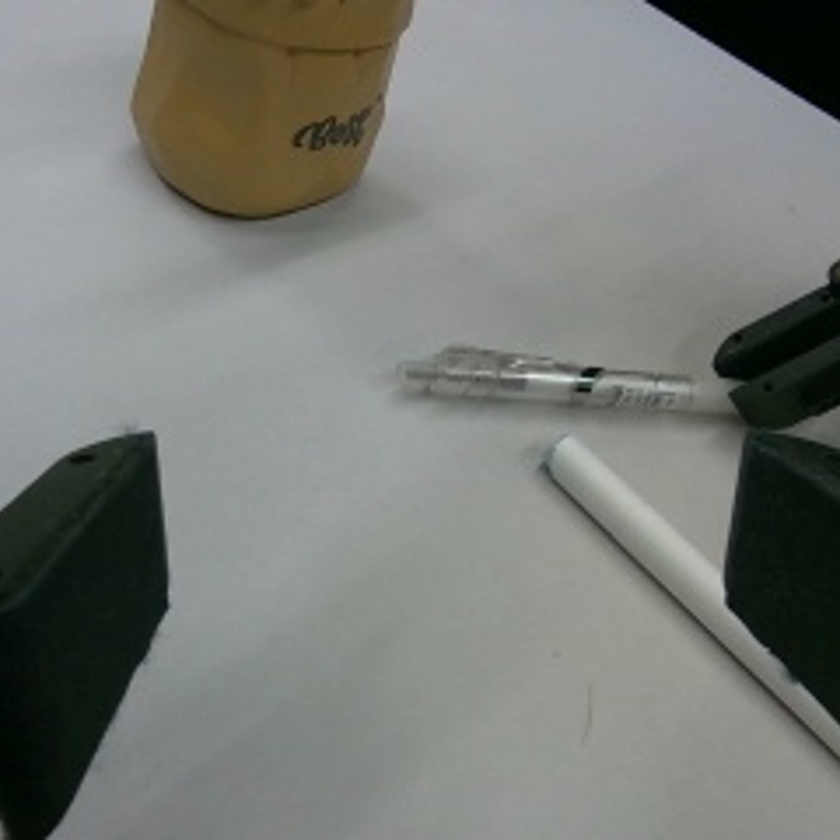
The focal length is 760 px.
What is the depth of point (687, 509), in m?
0.22
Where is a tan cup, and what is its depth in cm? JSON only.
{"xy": [260, 82], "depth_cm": 22.0}
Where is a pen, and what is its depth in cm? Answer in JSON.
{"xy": [467, 372], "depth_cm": 22.7}
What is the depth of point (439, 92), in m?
0.36
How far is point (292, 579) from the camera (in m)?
0.17
